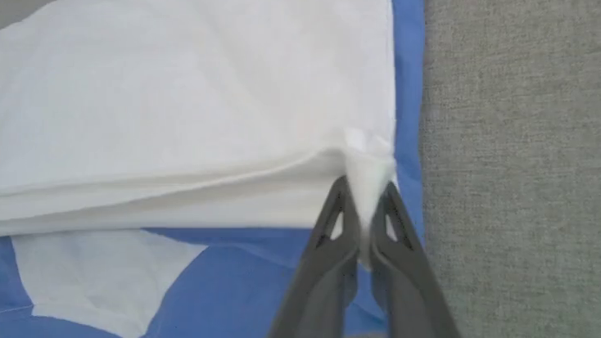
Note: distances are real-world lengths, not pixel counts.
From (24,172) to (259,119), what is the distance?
161 mm

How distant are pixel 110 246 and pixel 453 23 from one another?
194 mm

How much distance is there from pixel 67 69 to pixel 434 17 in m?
0.219

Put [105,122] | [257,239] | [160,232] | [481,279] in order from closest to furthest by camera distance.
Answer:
[481,279] → [257,239] → [160,232] → [105,122]

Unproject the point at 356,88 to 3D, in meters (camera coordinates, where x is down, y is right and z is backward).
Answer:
(-0.030, 0.021, -0.147)

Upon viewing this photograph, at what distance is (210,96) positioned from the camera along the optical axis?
19.0 cm

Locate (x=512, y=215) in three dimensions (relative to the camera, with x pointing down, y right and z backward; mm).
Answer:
(15, 66, -118)

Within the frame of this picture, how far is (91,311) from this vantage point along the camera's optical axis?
0.709 feet

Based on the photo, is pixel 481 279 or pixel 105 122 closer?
pixel 481 279

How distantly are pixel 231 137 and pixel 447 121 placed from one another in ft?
0.295

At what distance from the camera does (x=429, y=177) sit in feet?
0.458

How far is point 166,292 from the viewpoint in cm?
18.8

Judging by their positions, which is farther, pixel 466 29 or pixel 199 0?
pixel 199 0

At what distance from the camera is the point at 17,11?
16.05 inches

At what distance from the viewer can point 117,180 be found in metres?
0.194

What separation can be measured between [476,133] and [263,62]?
9.6cm

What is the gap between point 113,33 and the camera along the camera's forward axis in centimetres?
24.5

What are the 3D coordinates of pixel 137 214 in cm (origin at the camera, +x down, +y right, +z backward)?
(2.0, -7.1, -18.7)

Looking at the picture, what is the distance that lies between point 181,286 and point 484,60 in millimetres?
154

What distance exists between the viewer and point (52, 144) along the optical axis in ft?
0.790

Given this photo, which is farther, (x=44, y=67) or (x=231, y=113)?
(x=44, y=67)

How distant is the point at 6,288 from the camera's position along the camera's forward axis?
26.1 cm

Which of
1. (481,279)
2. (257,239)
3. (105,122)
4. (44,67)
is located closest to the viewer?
(481,279)
